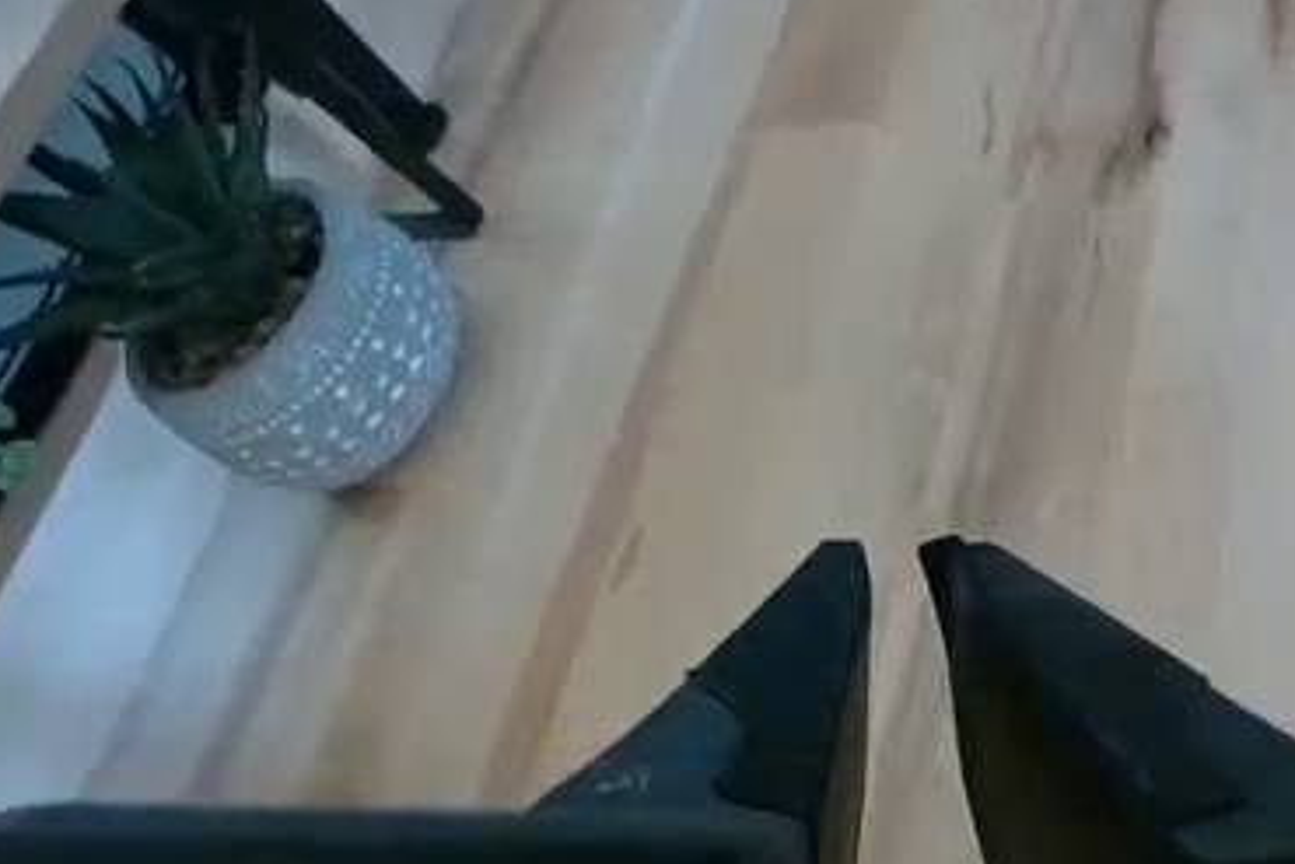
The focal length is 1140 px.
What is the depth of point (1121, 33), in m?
0.35
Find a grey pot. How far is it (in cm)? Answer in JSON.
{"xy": [309, 414], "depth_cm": 34.5}
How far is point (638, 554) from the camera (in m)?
0.33
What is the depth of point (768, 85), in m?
0.41
